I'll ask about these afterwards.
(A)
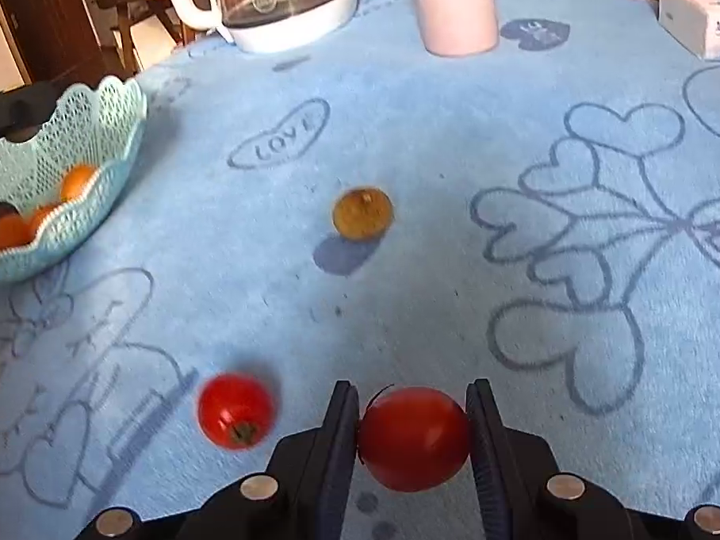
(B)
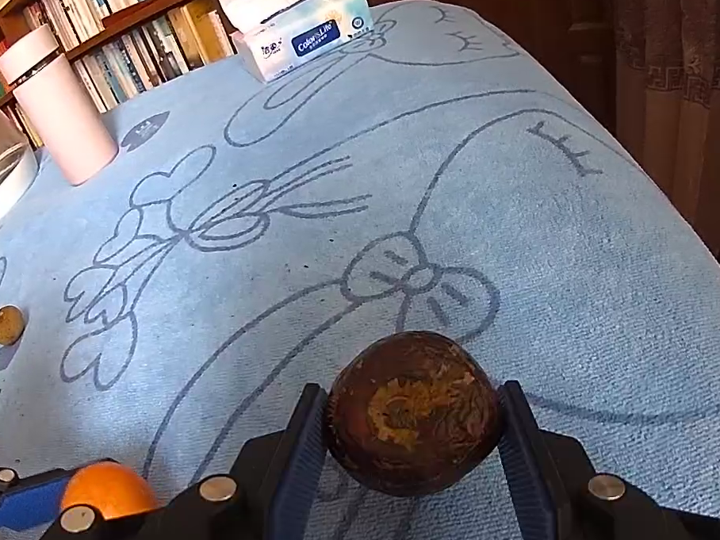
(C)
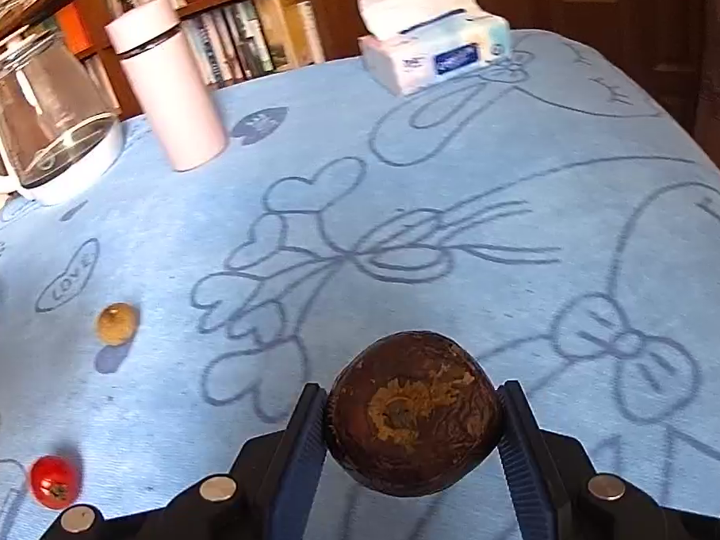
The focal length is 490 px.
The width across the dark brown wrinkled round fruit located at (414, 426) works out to 39 millimeters.
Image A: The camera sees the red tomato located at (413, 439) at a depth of 104 millimeters.
